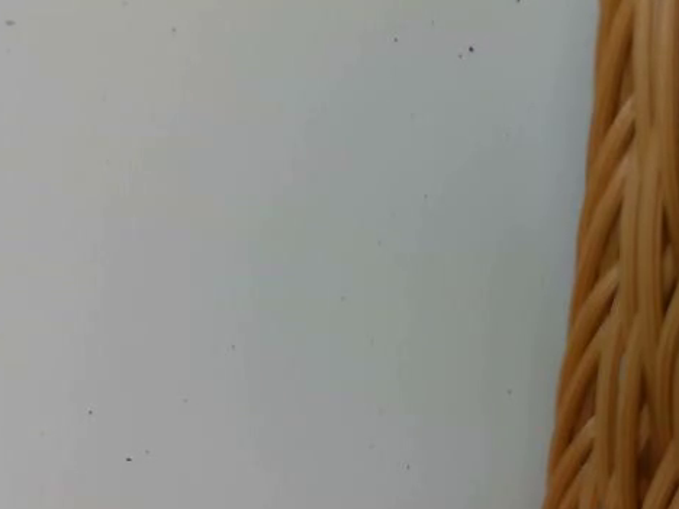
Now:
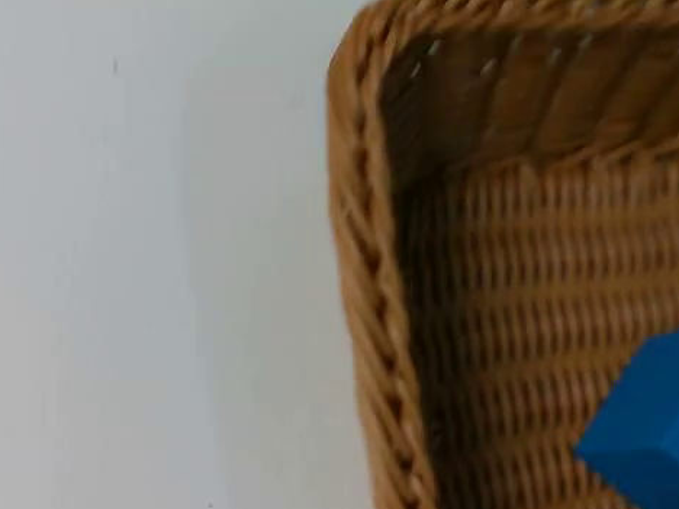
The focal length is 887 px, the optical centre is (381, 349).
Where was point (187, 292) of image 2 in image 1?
out of view
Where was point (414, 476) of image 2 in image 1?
moved
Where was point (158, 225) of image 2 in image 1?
out of view
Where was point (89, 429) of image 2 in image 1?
out of view
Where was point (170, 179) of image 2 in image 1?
out of view
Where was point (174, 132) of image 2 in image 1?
out of view
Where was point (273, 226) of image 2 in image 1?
out of view
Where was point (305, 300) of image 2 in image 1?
out of view
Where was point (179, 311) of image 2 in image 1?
out of view
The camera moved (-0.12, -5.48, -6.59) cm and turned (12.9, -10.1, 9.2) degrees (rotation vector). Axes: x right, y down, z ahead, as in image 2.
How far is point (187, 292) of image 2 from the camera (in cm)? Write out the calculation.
In image 1: out of view, so can't triangulate
Depth ≈ 27.7 cm
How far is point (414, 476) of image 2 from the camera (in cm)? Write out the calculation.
In image 1: it moved, so can't triangulate
Depth ≈ 22.0 cm
